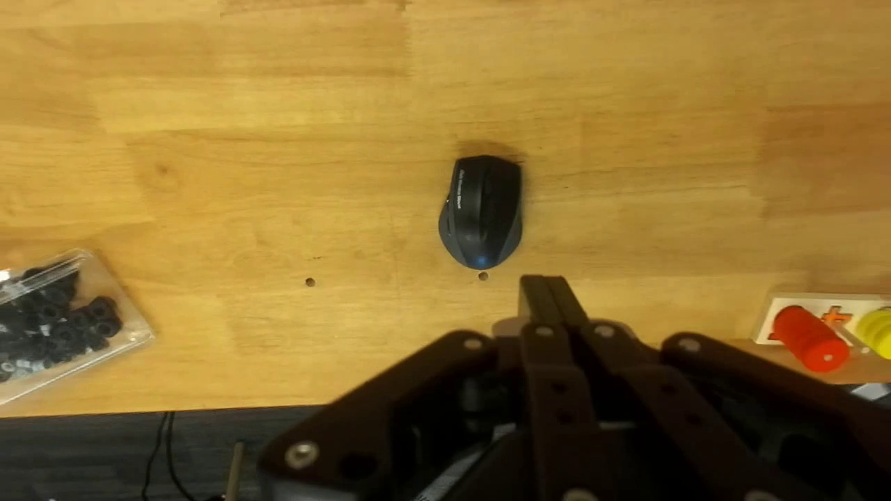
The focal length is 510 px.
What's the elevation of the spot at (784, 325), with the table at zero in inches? 1.1 in.
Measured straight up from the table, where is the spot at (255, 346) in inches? 0.0 in.
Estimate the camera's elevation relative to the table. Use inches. 15.8 in.
